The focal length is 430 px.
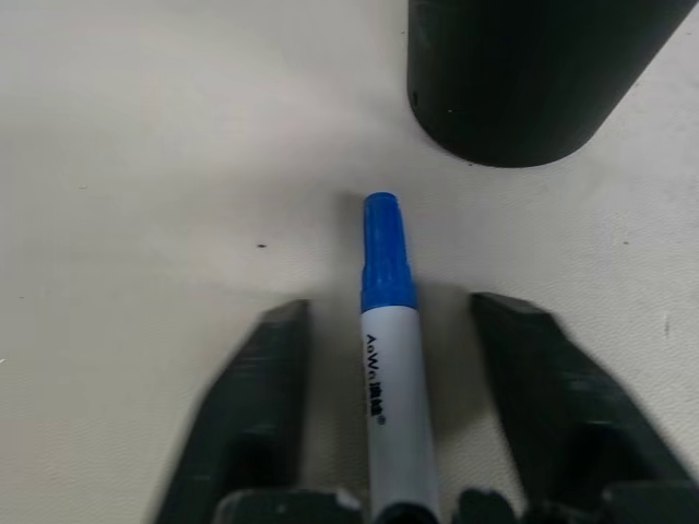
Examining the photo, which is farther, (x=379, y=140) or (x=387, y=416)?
(x=379, y=140)

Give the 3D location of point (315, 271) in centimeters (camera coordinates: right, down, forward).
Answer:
(-0.9, 0.2, 11.2)

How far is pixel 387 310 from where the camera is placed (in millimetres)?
95

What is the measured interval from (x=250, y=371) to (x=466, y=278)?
6.2 cm

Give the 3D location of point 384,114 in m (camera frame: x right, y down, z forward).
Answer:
(0.011, -0.047, 0.133)

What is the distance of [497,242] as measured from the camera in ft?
0.373

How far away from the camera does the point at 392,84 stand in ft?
0.452

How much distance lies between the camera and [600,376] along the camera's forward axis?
6.9 centimetres

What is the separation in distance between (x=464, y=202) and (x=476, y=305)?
0.033 metres

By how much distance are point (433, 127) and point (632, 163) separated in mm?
59

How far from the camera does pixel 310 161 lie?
12.7 cm

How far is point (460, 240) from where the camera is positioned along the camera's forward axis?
11.4cm

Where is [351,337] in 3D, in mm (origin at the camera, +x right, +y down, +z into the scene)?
(0, 18, 105)

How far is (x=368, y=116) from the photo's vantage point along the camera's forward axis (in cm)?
13.3

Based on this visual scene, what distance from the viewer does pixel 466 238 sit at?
0.115 meters

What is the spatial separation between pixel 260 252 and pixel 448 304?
50mm

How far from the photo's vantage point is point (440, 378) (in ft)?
0.329

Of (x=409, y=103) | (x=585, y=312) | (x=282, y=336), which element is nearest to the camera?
(x=282, y=336)

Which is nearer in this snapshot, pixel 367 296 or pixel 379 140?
pixel 367 296

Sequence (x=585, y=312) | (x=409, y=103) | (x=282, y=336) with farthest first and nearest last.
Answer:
(x=409, y=103) > (x=585, y=312) > (x=282, y=336)

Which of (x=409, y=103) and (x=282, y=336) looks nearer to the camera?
(x=282, y=336)

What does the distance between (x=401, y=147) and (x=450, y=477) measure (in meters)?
0.088

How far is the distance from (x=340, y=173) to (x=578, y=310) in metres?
0.072
